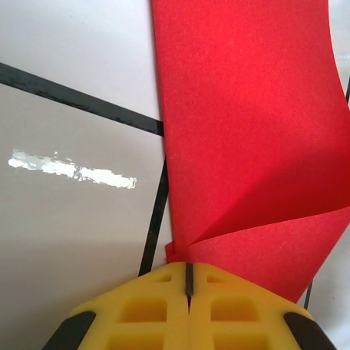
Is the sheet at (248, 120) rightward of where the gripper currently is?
yes
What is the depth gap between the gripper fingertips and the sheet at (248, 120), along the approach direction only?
3.3 cm
